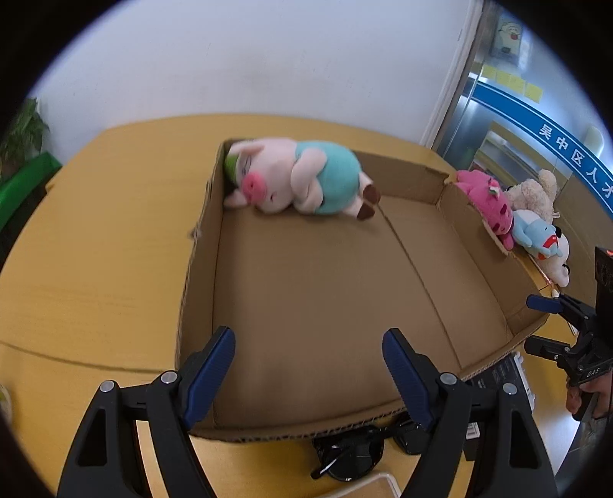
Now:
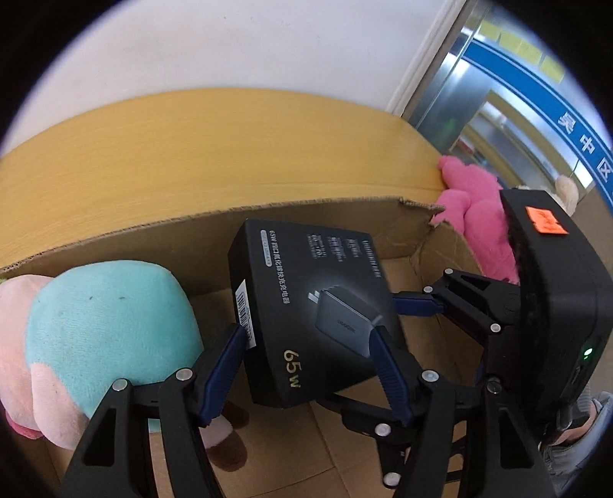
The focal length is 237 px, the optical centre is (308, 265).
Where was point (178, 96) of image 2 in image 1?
[283, 119]
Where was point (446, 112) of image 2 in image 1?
[464, 142]
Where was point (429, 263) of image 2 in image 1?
[446, 207]
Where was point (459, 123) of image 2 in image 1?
[474, 151]
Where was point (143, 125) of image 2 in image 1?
[270, 129]
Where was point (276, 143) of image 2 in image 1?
hidden
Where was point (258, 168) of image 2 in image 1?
hidden
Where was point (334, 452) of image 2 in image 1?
[409, 259]
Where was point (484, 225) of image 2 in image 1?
[479, 194]
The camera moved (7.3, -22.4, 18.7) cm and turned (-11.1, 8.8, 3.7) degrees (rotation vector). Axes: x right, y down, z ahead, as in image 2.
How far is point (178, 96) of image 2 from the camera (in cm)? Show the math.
Same point in image 1: (283, 119)
Lens distortion: too large to triangulate
Depth ≈ 35.8 cm
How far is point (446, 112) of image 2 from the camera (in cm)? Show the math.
Same point in image 1: (464, 142)
Lens distortion: too large to triangulate
Depth ≈ 57.5 cm
